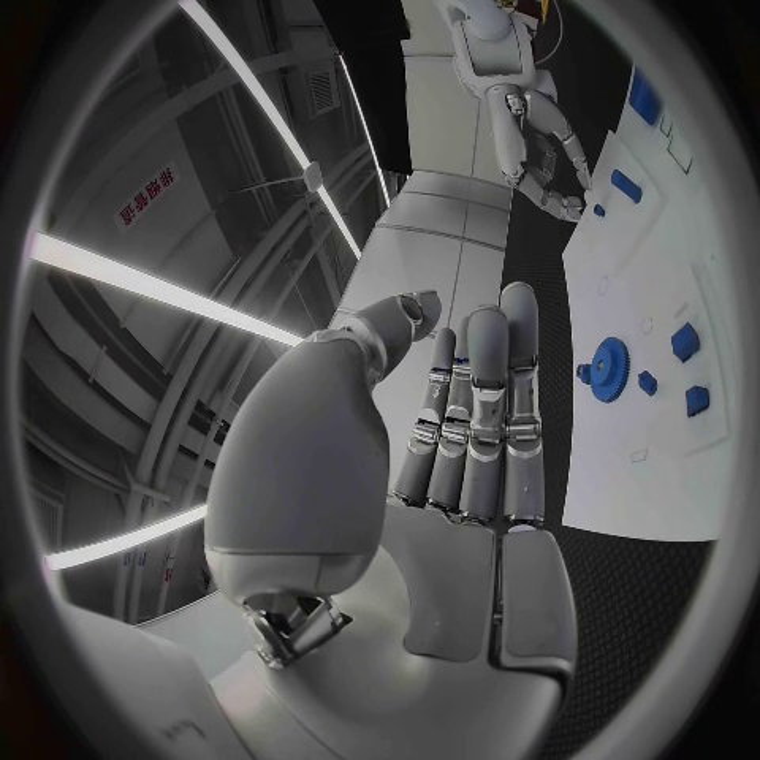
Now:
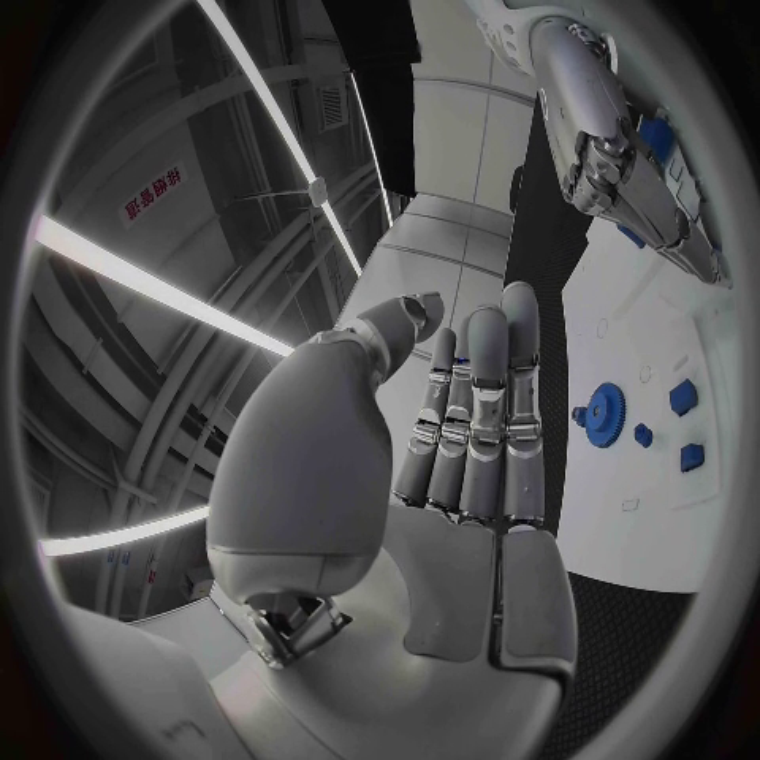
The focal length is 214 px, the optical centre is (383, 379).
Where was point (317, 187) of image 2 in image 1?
[312, 172]
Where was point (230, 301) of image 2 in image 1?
[231, 294]
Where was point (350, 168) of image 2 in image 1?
[344, 151]
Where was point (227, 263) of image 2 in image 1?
[225, 257]
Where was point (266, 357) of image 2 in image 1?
[270, 347]
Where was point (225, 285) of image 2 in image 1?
[225, 279]
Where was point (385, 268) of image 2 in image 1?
[385, 248]
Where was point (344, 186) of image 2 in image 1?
[339, 169]
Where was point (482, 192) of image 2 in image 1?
[479, 165]
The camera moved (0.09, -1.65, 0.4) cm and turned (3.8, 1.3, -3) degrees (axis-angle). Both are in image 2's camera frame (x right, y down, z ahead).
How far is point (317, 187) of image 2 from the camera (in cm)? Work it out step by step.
In image 1: (312, 172)
Lens distortion: too large to triangulate
Depth by eye ≈ 157.7 cm
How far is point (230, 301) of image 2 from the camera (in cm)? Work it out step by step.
In image 1: (231, 294)
Lens distortion: too large to triangulate
Depth by eye ≈ 178.1 cm
